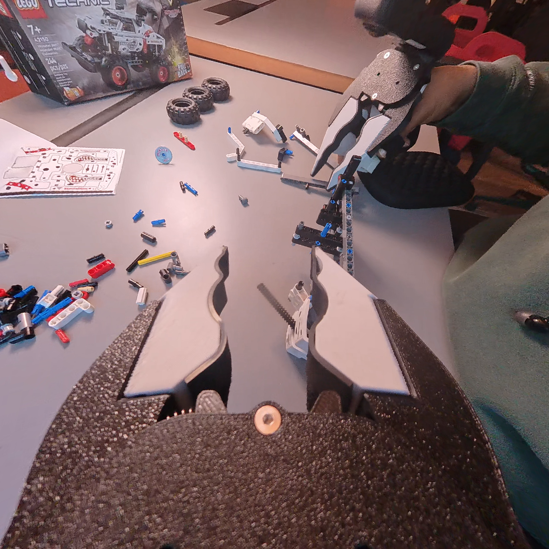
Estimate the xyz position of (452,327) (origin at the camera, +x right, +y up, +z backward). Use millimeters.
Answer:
(186, -55, -241)

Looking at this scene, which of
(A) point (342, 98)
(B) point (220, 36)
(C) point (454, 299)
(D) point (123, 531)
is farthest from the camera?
(B) point (220, 36)

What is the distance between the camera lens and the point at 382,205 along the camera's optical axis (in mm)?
351

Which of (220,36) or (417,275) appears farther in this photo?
(220,36)

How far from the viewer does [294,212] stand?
0.322 meters

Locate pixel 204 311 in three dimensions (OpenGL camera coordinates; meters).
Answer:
(-0.027, -0.014, -0.087)

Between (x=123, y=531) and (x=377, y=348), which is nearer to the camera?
(x=123, y=531)

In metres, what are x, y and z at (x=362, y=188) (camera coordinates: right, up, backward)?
(0.141, 0.138, -0.369)

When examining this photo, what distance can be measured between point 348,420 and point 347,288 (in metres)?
0.058

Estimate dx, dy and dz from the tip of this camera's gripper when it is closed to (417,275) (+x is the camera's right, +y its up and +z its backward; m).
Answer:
(0.177, -0.016, -0.131)

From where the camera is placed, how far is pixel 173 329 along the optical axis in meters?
0.080

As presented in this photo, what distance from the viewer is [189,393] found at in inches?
2.48

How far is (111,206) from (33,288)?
12.5cm

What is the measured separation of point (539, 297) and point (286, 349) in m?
0.209

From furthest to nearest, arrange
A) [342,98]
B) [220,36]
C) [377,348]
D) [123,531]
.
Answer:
1. [220,36]
2. [342,98]
3. [377,348]
4. [123,531]

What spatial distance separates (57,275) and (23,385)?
104mm

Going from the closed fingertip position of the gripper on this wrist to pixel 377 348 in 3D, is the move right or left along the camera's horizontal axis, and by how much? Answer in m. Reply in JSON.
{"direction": "right", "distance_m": 0.033}

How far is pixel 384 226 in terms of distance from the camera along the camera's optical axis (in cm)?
32.5

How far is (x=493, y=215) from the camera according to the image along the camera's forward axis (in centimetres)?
149.1

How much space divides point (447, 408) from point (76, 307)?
0.897 feet

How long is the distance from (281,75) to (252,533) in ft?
2.489

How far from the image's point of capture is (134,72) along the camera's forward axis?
1.442 feet

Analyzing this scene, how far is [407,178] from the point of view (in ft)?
1.179

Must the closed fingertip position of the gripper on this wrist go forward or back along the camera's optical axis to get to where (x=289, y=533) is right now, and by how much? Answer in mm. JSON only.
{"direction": "back", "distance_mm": 115}

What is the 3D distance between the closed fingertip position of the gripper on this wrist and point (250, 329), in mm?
103

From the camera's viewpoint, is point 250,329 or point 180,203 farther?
point 180,203

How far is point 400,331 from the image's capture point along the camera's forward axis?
80 mm
